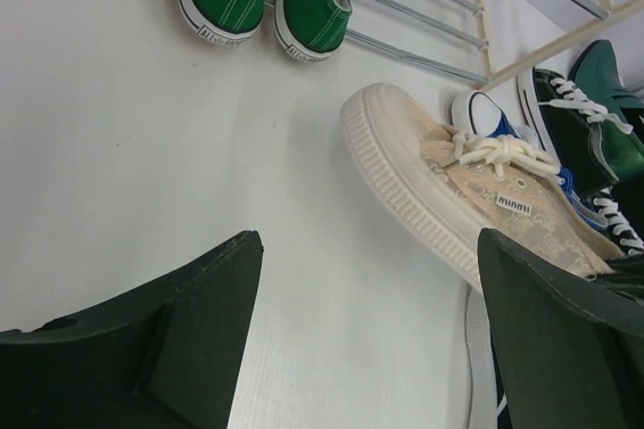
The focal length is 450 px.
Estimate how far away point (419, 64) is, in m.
0.565
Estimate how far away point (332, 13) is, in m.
0.366
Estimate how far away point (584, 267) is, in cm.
29.2
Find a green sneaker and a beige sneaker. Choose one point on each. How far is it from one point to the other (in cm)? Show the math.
Green sneaker: pixel (312, 11), depth ≈ 37.7 cm
Beige sneaker: pixel (452, 183), depth ≈ 30.0 cm
Gap in the image plane ≈ 17.9 cm
Depth gap = 37.7 - 30.0 = 7.7 cm
Total distance = √(gap in the image plane² + depth gap²) = √(17.9² + 7.7²) = 19.5 cm
